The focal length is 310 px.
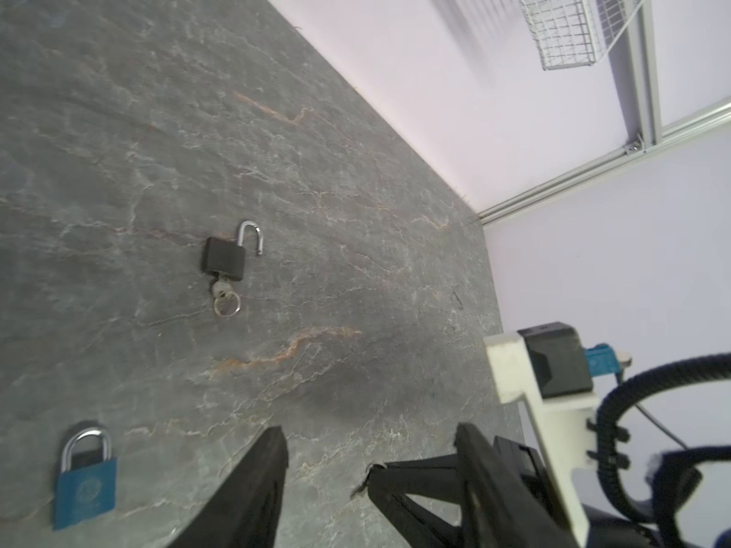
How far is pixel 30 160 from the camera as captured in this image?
19.3cm

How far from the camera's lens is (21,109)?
7.73 inches

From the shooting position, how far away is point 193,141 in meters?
0.279

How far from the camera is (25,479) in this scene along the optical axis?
0.159 meters

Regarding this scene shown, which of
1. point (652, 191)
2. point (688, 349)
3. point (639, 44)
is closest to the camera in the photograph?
point (639, 44)

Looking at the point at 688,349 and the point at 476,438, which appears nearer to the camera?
the point at 476,438

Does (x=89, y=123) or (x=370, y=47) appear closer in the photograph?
(x=89, y=123)

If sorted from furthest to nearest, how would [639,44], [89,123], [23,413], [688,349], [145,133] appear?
[688,349], [639,44], [145,133], [89,123], [23,413]

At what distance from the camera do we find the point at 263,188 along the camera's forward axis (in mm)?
325

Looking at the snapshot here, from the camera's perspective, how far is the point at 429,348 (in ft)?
1.573

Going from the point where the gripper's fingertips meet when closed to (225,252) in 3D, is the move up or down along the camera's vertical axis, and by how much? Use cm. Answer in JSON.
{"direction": "up", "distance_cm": 6.7}

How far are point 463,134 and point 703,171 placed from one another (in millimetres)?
492

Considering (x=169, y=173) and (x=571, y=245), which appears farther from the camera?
(x=571, y=245)

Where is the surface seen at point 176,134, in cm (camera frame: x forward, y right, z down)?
(26.9, -16.7, -11.5)

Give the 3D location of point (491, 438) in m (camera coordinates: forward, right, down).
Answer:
(0.546, 0.221, 0.270)

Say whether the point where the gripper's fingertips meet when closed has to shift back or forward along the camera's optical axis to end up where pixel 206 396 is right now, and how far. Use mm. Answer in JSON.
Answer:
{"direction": "forward", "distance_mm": 136}

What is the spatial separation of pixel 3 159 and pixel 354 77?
19.09 inches

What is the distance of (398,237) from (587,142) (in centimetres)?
54.6

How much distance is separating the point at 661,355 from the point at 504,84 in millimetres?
573

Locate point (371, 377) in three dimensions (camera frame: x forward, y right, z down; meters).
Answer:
(0.366, 0.007, 0.115)

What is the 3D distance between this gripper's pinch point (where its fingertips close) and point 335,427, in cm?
23.4

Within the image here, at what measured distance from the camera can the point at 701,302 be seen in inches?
23.03

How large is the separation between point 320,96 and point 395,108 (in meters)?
0.213

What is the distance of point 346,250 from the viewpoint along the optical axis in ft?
1.303

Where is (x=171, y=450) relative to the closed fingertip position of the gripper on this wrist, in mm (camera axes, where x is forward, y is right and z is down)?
(111, -129, 60)

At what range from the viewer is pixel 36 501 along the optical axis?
15.9 cm

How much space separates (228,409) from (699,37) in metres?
0.851
